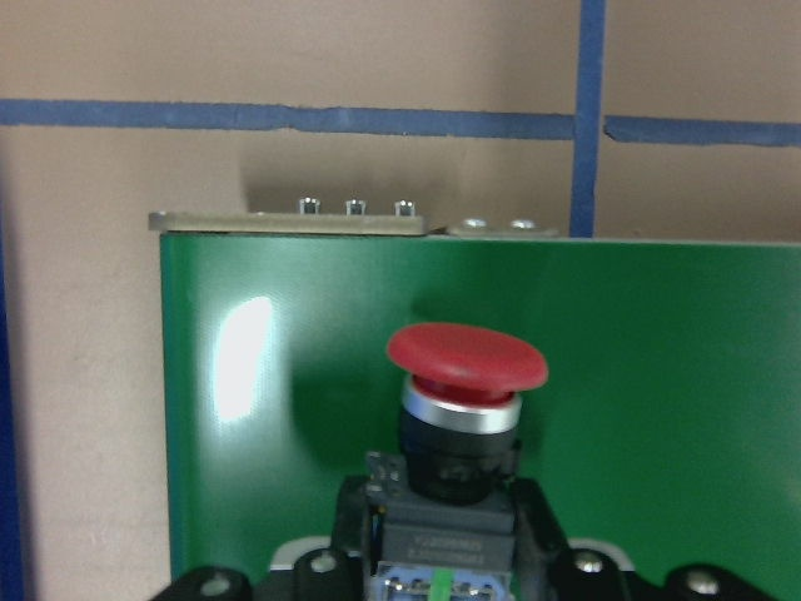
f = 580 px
left/right shift for the red-capped button = 0.2 centimetres to the left.
Up or down in image to aim the fingers at the red-capped button = Up.
